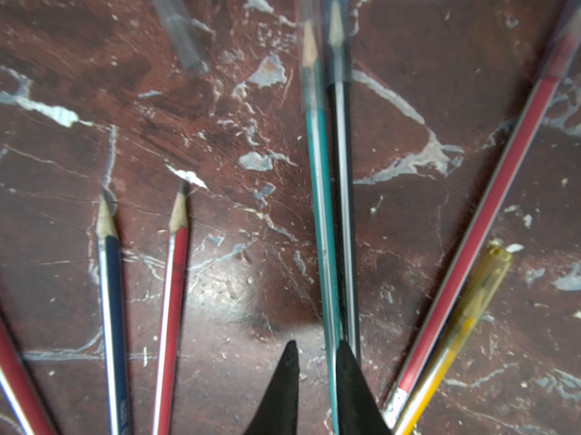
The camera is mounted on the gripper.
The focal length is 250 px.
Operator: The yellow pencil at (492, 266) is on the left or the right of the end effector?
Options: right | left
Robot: right
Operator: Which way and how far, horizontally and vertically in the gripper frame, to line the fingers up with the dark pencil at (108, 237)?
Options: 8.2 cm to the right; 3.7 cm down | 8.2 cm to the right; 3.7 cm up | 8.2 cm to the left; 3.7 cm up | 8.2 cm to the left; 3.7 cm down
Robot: 8.2 cm to the left; 3.7 cm up
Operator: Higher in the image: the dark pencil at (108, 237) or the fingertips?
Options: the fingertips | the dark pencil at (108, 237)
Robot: the dark pencil at (108, 237)
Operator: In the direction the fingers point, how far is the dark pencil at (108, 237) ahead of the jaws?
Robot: 1.9 cm.
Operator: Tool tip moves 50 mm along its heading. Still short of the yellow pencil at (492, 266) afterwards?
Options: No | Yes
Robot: No
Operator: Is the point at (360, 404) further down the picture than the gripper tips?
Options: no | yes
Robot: yes
